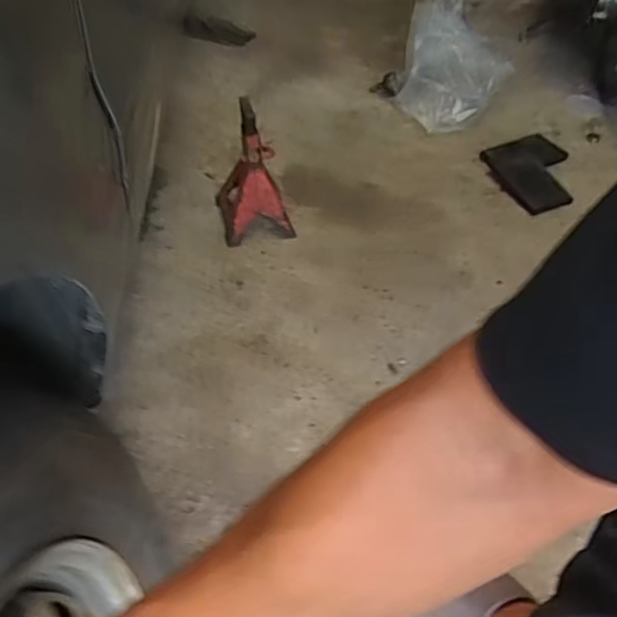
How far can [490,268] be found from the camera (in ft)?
4.60

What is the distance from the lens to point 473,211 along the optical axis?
154.5 cm

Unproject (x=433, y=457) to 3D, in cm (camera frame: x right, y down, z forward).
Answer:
(5.0, 6.1, 24.4)

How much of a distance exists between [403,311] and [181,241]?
54.6cm

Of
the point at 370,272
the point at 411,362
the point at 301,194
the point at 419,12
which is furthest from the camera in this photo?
the point at 419,12

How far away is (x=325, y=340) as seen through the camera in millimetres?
1254

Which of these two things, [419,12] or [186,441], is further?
[419,12]

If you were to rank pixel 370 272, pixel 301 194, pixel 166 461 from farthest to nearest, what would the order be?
1. pixel 301 194
2. pixel 370 272
3. pixel 166 461

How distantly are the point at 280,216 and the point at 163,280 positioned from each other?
1.031 feet

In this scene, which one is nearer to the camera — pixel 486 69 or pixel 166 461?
pixel 166 461

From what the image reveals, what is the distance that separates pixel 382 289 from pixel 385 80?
874mm

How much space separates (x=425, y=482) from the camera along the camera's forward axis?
244 mm

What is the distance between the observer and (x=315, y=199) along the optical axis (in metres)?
1.54

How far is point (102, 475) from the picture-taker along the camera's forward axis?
521mm

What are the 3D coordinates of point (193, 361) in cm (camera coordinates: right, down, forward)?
(-23.3, 10.8, 119.6)

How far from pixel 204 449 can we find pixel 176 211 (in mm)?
681

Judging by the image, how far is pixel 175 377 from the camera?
1171mm

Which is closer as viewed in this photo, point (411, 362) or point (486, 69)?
point (411, 362)

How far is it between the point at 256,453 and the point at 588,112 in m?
1.48

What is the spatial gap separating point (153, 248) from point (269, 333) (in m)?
0.37

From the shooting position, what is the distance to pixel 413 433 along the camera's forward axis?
0.24 meters

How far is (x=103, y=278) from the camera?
130.5 centimetres

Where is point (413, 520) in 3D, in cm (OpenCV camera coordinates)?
(4.3, 8.7, 24.6)
